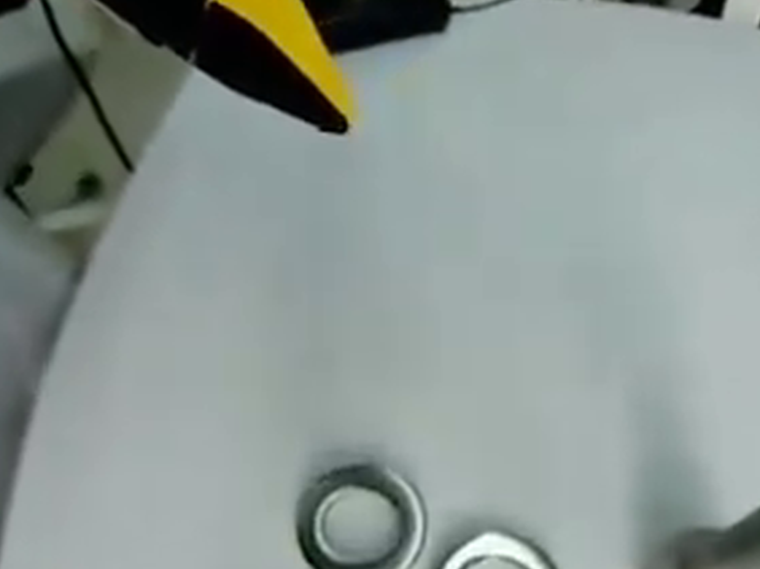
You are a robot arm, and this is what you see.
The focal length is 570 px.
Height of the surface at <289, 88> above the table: 8.9 cm
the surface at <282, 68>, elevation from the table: 9.4 cm
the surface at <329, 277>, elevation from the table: 0.0 cm
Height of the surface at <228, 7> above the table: 11.0 cm
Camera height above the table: 15.5 cm
